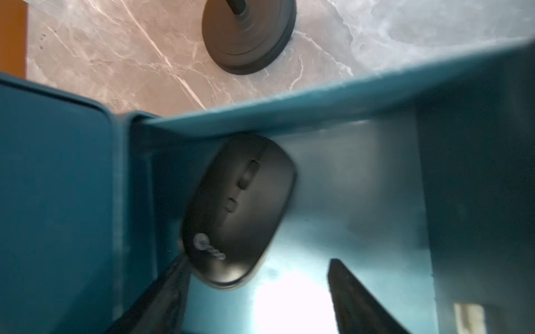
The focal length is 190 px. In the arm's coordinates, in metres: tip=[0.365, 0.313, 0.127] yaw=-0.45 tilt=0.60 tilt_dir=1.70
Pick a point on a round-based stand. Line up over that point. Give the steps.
Round-based stand: at (248, 28)
Going straight down, the gripper lands at: (299, 217)
Error right in the picture ~ -0.053 m
Error up in the picture ~ 0.192 m
Picture right, in the arm's axes = (cos(yaw), sin(yaw)) = (cos(-0.45), sin(-0.45)) = (0.900, -0.435)
Picture up, in the arm's axes = (-sin(yaw), cos(yaw)) = (0.435, 0.900)
Move = error right * picture right + error up * picture up = -0.053 * (0.900, -0.435) + 0.192 * (0.435, 0.900) = (0.036, 0.196) m
Target = tip + move = (0.365, 0.313) + (0.036, 0.196) = (0.401, 0.509) m
Length of the move = sqrt(0.036**2 + 0.196**2) = 0.199 m
Lined up already (within 0.02 m)? 0.199 >= 0.02, so no
